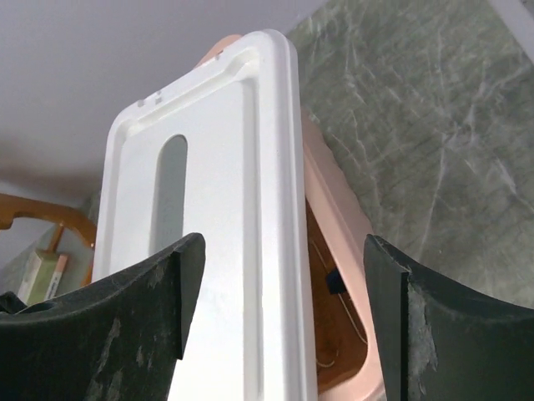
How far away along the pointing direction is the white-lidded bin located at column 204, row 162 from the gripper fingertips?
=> 10.6 centimeters or so.
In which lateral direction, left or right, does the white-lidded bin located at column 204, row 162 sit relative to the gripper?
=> left
